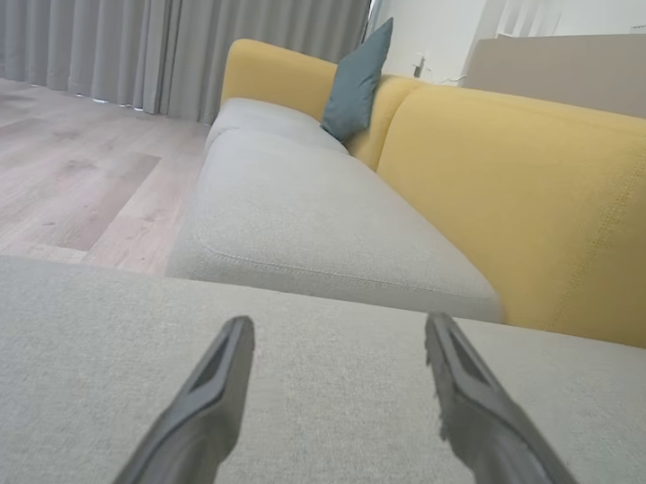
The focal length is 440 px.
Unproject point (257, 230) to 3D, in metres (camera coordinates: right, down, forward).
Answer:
(-0.102, -0.017, 0.702)

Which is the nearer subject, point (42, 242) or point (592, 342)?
point (592, 342)

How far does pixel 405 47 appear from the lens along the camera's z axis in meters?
2.65

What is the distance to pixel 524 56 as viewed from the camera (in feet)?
4.92

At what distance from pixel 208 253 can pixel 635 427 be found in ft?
1.81

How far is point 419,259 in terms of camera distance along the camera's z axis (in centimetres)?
75.7

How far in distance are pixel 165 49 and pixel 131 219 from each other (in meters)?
2.42

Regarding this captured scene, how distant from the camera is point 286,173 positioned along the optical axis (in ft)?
3.42

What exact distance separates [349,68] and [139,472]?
2177mm

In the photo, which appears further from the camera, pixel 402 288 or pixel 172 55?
pixel 172 55

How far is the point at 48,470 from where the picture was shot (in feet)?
0.72

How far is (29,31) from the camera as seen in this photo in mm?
3272

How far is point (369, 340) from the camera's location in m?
0.42

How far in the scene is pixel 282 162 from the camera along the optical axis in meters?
1.17

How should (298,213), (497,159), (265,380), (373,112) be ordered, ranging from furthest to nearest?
(373,112) > (497,159) > (298,213) > (265,380)

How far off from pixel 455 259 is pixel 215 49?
128.06 inches

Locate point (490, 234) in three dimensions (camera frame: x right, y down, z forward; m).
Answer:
(0.348, -0.015, 0.910)

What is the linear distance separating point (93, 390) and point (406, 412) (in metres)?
0.22

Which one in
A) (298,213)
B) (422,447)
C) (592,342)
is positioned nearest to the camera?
(422,447)

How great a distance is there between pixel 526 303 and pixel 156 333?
0.65 meters

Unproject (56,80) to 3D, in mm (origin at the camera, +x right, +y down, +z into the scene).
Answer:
(-1974, -1195, 3404)

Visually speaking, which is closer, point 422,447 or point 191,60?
point 422,447

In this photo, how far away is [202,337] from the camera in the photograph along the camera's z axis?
0.36m
